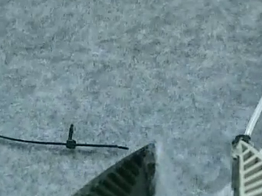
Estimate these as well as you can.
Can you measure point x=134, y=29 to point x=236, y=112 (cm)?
Approximately 8.0 cm.
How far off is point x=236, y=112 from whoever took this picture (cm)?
Approximately 17.8 cm.
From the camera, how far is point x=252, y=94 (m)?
Approximately 0.177 m.
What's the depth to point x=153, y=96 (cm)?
Approximately 19.3 cm.
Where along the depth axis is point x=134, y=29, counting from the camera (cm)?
Approximately 20.5 cm.
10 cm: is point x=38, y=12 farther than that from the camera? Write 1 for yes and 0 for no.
1
